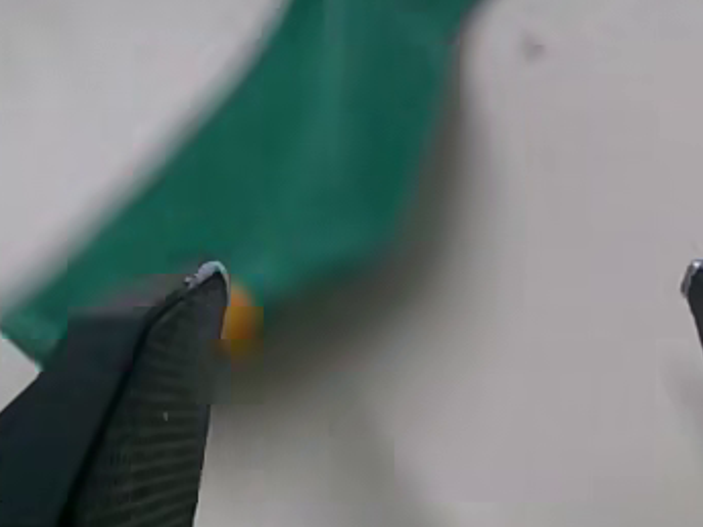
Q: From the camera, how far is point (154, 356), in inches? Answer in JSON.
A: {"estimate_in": 3.0}
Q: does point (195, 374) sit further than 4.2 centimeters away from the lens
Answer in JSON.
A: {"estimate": true}
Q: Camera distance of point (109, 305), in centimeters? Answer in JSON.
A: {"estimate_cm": 8.2}
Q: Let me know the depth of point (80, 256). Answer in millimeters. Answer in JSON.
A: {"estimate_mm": 176}
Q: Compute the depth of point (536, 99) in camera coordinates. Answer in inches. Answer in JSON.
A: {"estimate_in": 7.2}
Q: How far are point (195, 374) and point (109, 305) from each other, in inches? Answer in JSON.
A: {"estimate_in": 0.6}
